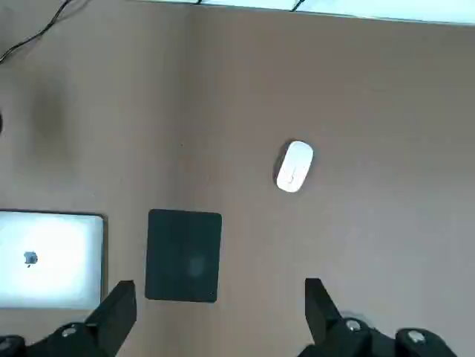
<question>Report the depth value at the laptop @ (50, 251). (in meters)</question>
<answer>around 0.631 m</answer>
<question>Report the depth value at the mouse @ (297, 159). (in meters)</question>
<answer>around 0.621 m</answer>
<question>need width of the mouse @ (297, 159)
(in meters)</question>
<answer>around 0.063 m</answer>
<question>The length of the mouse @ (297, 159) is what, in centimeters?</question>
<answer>around 11.3 cm</answer>
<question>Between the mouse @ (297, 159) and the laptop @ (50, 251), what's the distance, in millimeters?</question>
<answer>around 581 mm</answer>
